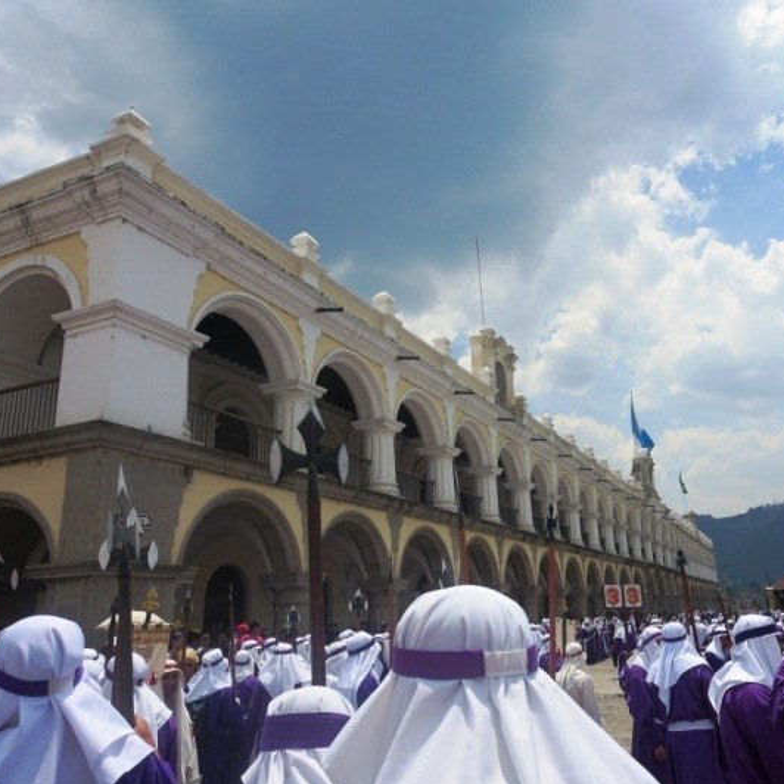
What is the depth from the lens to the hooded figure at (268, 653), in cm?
843.0
